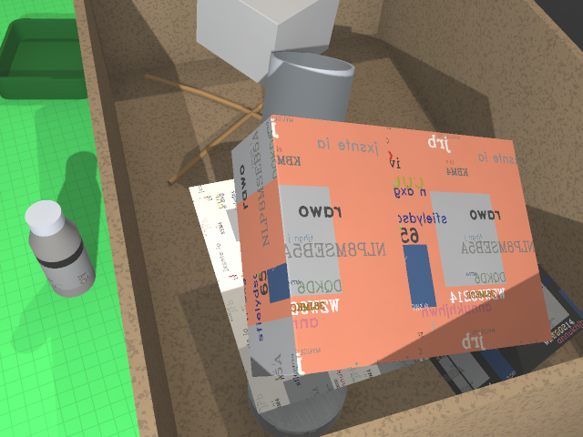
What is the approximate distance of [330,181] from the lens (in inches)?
14.59

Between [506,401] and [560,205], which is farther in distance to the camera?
[560,205]

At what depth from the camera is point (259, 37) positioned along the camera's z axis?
0.57 metres

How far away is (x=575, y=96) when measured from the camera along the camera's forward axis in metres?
0.51

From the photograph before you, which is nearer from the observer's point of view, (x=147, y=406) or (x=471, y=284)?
(x=147, y=406)

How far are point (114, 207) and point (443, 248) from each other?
218 mm

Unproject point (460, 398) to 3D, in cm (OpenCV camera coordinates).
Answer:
(8.8, 9.4, 30.9)

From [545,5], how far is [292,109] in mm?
721

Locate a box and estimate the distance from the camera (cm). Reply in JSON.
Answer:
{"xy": [381, 246], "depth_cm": 37.7}

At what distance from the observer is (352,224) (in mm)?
370

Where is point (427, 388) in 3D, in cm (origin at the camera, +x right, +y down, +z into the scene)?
(12.4, 15.4, 53.9)

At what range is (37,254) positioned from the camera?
0.53 metres

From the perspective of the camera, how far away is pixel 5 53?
0.77 m

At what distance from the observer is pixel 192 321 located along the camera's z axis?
0.57 metres

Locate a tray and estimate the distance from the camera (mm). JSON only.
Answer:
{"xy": [42, 58], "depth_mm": 795}

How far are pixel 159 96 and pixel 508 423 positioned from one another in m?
0.57

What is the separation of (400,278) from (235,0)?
0.33 m

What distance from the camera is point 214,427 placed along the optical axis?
1.668 ft
